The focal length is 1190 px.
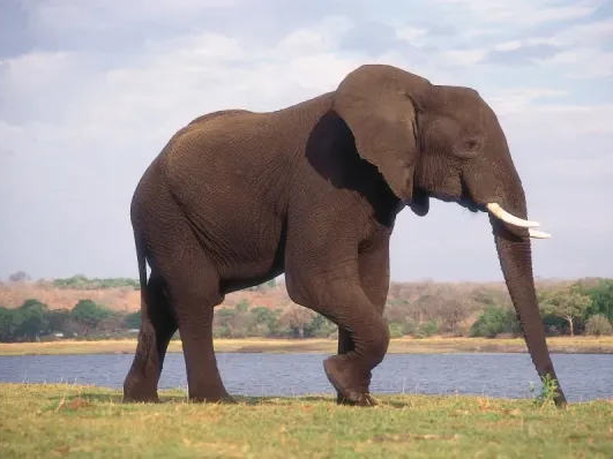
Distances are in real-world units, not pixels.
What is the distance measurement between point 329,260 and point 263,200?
144 centimetres

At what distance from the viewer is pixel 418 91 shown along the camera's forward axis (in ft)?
47.0

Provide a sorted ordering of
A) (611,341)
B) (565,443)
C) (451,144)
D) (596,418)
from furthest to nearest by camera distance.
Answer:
(611,341) → (451,144) → (596,418) → (565,443)

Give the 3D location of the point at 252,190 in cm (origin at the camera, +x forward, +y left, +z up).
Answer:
(1475, 67, 48)

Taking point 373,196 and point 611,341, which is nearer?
point 373,196

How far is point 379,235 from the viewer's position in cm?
1445

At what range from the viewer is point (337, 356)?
45.9ft

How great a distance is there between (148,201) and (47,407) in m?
3.62

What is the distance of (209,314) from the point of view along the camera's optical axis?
15119mm

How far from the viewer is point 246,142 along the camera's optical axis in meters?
15.0

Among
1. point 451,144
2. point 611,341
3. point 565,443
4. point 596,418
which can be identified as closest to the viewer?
point 565,443

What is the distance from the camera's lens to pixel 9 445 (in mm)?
10128

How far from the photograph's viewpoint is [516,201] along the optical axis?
1381 centimetres

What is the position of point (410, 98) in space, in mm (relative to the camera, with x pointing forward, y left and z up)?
(14336, -1255, 1583)

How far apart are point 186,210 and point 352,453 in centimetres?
629

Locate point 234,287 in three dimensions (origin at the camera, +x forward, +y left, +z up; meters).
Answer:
(15.56, 0.94, -0.76)

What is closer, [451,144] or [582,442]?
[582,442]

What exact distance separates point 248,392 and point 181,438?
79.8 feet

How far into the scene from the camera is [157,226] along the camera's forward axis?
15362 millimetres

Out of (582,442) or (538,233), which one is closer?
(582,442)

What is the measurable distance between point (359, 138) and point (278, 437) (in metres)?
4.58

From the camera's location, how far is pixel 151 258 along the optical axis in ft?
51.3

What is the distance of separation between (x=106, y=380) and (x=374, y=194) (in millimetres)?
33209
